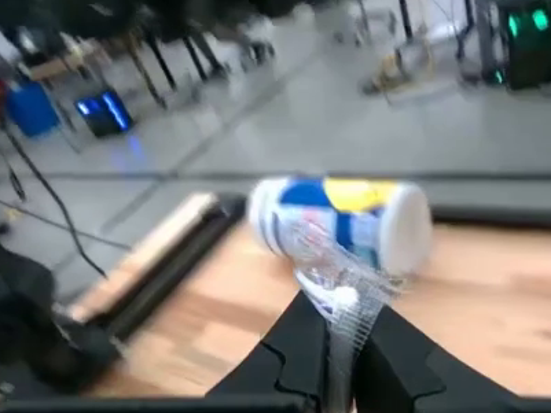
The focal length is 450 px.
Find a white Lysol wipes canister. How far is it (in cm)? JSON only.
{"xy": [370, 214], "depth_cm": 47.7}
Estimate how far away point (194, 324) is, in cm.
58.3
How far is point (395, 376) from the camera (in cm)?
6.7
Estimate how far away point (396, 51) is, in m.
3.854
